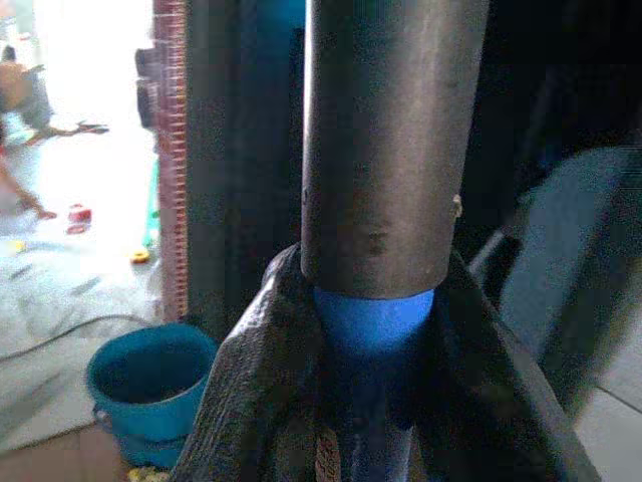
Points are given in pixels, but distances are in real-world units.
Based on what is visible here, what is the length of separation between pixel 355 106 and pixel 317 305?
3.1cm

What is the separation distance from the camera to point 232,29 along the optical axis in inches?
33.38

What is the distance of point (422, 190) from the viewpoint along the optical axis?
58 millimetres

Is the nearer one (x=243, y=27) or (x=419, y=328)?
(x=419, y=328)

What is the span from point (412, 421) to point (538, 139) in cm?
104.8

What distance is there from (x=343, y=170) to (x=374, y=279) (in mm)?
17

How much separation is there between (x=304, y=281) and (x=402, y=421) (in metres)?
0.032

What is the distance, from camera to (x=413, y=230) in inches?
2.34

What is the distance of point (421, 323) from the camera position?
6.5 cm

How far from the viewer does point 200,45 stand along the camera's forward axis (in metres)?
0.844

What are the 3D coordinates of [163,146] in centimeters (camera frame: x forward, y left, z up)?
(97.4, 38.5, 21.5)

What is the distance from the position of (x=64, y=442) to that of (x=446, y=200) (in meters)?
1.175

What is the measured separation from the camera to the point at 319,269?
0.062 m

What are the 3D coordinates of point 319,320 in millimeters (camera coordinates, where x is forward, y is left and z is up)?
(64, 1, -13)

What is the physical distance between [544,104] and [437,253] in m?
1.051

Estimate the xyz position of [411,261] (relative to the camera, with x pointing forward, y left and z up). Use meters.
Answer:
(0.061, -0.013, -0.004)

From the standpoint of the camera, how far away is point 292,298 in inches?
2.51

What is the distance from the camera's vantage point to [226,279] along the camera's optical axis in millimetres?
1063

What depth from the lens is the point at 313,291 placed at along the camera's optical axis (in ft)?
0.217

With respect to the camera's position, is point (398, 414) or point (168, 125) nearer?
point (398, 414)

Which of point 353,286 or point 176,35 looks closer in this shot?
point 353,286
